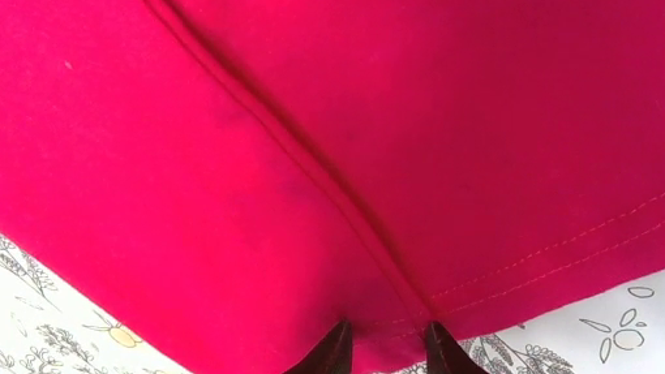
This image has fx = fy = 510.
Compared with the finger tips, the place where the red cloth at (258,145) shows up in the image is higher.
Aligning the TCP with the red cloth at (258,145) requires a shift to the left.
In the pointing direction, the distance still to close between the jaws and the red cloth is 2.0 cm.
